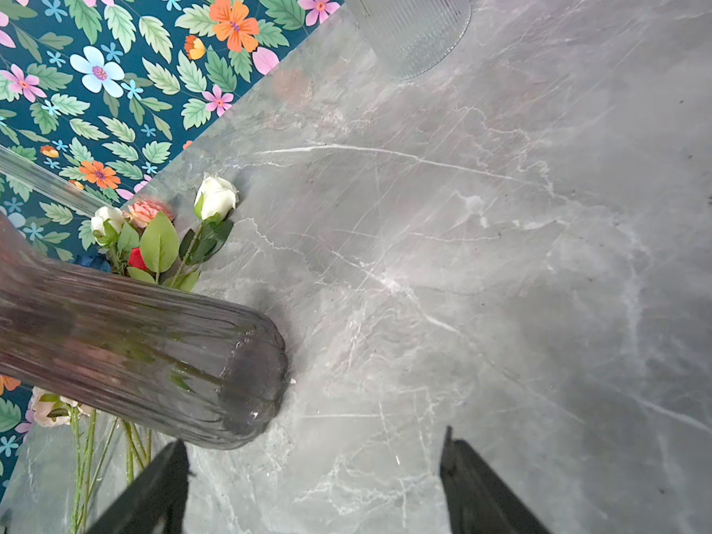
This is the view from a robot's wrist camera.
Query: Going from the top of the image toward the bottom, which do you get to later: the white rosebud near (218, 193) or the vase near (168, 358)?
Result: The vase.
Query: From the camera's view, if a tape measure were pulled out from the gripper to reach the white rosebud, which way would it extend, left or right?
Result: Left.
